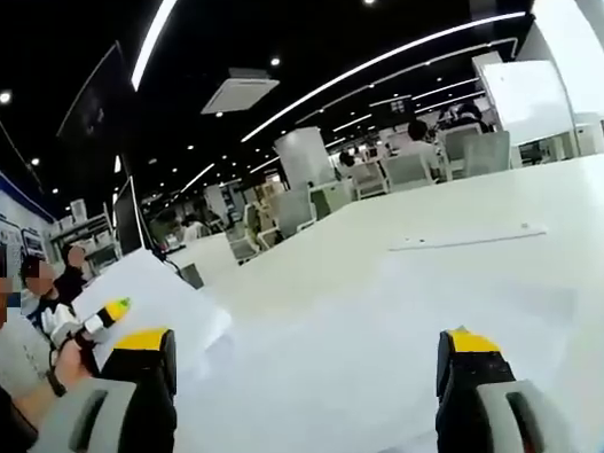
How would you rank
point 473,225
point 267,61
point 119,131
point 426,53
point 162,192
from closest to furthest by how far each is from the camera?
1. point 473,225
2. point 119,131
3. point 267,61
4. point 426,53
5. point 162,192

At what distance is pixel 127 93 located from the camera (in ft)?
1.672

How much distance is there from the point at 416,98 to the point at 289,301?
6145mm

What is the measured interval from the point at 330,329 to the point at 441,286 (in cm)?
14.7

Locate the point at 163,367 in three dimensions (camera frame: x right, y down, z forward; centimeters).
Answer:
(-5.7, 5.7, 7.3)

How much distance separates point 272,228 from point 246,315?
2.231 metres

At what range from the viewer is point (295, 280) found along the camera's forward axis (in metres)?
0.458

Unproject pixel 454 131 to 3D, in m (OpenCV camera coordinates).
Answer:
(1.354, -0.849, 1.713)

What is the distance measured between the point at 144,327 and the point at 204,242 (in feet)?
6.119

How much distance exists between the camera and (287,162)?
17.470 feet

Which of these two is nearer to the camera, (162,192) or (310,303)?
(310,303)

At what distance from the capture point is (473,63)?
3422mm

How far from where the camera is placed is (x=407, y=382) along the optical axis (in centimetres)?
15.0

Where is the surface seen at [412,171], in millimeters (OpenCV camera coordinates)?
(1072, -538, 2138)

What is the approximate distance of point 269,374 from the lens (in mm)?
217

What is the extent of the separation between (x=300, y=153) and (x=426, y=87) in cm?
359.3

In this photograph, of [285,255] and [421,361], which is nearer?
[421,361]

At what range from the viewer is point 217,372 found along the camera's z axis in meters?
0.239

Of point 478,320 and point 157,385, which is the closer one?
point 157,385

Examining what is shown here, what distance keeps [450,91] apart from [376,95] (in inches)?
77.20

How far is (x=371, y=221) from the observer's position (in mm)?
674

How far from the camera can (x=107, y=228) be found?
3557 mm

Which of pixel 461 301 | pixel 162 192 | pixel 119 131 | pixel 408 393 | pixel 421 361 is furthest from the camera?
pixel 162 192
